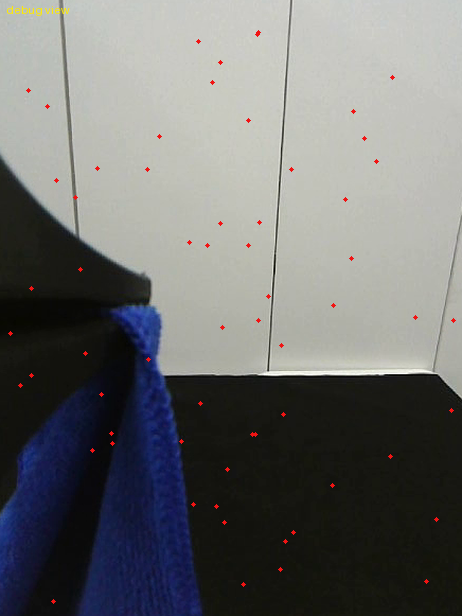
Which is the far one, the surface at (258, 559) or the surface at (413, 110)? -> surface at (413, 110)
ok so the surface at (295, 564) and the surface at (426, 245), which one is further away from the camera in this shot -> surface at (426, 245)
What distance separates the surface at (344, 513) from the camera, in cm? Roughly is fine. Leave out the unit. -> 77
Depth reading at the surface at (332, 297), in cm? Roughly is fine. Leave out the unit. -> 112
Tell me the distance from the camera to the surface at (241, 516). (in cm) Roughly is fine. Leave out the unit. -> 76
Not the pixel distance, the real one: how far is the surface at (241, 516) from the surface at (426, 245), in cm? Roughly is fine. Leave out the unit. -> 67
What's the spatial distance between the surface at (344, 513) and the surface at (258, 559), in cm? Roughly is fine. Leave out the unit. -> 16
